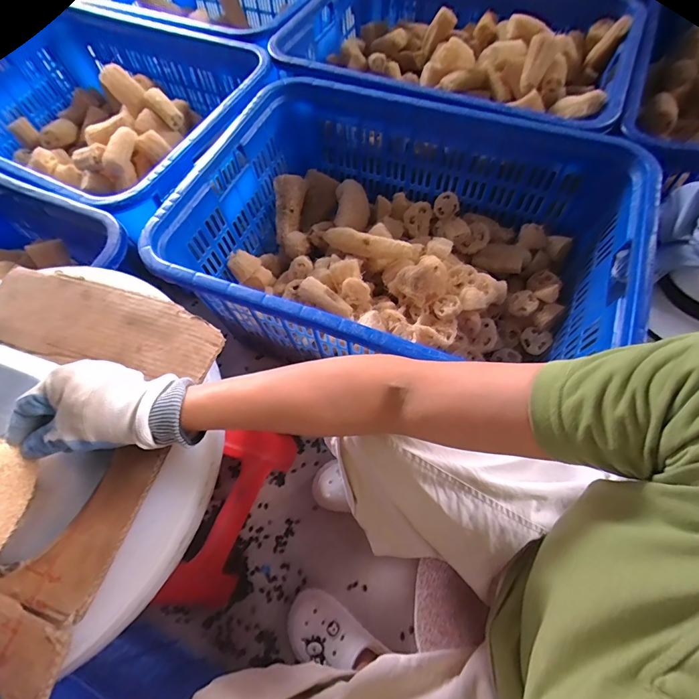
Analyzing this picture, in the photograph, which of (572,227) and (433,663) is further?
(572,227)

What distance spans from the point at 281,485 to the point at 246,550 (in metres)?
0.14

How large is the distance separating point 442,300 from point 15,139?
53.62 inches

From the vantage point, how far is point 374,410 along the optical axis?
322 mm

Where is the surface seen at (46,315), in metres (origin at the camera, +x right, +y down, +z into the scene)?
(-0.369, -0.041, 0.462)

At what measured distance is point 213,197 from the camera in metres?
0.78

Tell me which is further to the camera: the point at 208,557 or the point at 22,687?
the point at 208,557

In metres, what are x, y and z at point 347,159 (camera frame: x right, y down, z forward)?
(-0.006, -0.493, 0.985)

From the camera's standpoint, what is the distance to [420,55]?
3.692ft

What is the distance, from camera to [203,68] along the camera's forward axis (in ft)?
3.50

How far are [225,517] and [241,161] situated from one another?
0.74 metres

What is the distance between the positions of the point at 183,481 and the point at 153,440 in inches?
2.74

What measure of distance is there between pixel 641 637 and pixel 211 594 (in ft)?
2.25

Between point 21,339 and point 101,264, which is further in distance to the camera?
point 101,264

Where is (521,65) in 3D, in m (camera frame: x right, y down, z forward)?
(0.421, -0.692, 0.926)

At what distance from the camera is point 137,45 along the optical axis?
44.02 inches

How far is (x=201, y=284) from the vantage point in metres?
0.61

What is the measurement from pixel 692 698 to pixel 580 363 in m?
0.17

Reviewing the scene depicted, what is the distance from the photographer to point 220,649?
0.73 metres

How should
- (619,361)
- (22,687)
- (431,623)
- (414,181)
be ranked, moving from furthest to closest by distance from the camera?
(414,181) → (431,623) → (22,687) → (619,361)

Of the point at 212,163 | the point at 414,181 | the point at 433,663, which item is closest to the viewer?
the point at 433,663

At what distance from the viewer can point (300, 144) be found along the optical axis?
969 mm

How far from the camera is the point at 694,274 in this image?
624 millimetres
